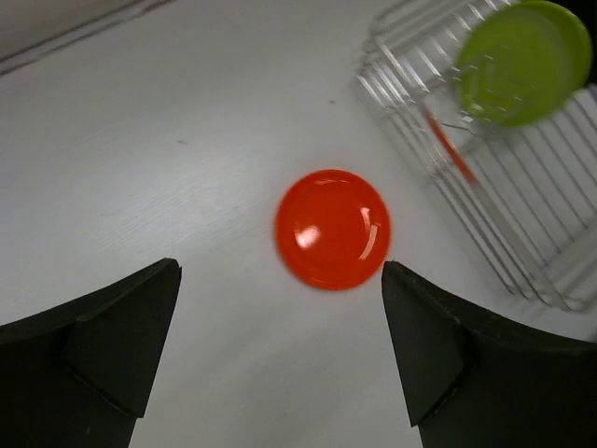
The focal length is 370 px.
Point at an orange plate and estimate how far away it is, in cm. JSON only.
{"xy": [332, 219], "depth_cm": 46.8}
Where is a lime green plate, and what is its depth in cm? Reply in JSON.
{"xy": [517, 64], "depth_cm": 45.4}
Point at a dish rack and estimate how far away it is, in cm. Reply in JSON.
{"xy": [535, 170], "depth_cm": 54.2}
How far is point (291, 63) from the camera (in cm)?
48.9
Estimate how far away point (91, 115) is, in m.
0.433
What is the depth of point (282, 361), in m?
0.439
